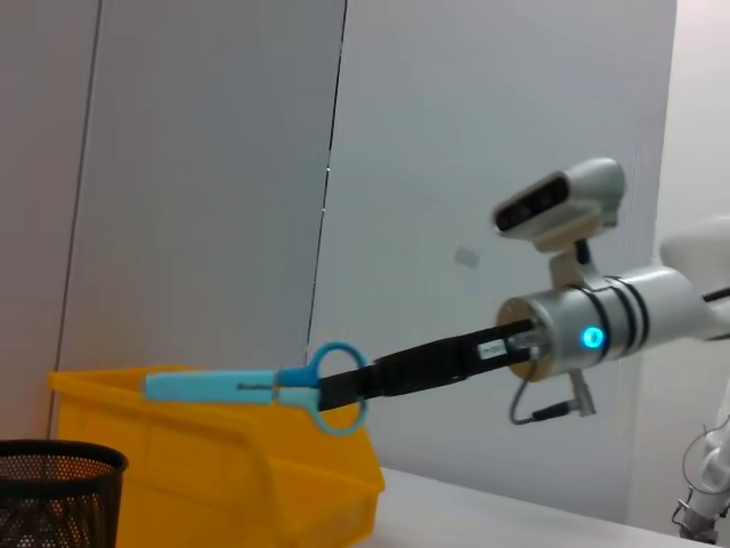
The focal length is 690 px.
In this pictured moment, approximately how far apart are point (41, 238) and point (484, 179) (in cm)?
50.5

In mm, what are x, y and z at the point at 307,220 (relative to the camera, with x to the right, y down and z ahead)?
(-64, -72, 886)

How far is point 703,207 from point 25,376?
2.174m

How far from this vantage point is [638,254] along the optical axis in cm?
76.5

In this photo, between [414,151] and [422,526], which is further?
[414,151]

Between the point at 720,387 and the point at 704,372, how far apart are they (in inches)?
2.46

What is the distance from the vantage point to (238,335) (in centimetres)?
76.4

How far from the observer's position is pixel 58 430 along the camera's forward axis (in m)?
0.512

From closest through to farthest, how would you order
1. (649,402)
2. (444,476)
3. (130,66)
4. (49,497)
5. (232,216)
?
1. (49,497)
2. (130,66)
3. (232,216)
4. (444,476)
5. (649,402)

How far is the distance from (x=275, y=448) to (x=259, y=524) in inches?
5.59

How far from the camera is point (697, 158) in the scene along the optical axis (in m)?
2.213

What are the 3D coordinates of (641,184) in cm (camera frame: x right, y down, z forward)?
(31.1, -10.2, 76.8)

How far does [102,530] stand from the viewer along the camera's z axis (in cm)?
34.4

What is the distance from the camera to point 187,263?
67.2 cm

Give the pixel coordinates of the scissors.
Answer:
(245,387)

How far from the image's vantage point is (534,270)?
2.638 feet

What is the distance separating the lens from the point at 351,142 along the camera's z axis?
903mm

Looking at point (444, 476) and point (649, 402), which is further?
point (649, 402)

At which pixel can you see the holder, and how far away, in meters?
(46,494), 0.320 meters
